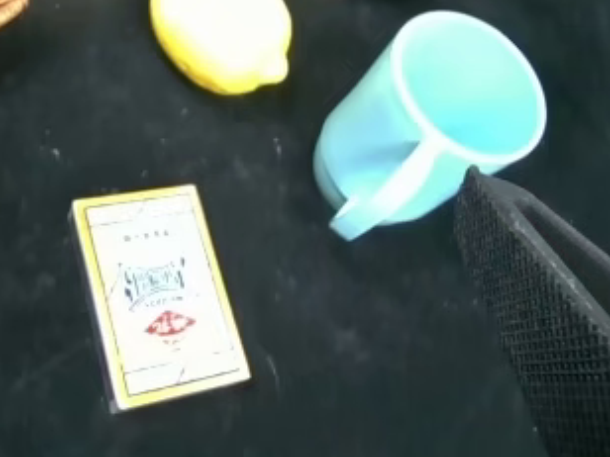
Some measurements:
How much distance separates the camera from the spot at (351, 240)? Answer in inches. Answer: It's roughly 14.3 in from the lens.
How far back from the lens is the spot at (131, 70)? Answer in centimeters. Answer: 34.4 cm or so.
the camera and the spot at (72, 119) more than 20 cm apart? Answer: Yes.
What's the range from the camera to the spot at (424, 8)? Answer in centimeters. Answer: Estimated at 46.5 cm.
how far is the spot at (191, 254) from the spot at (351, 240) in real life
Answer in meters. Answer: That's roughly 0.101 m.
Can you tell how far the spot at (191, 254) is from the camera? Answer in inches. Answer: It's about 11.7 in away.
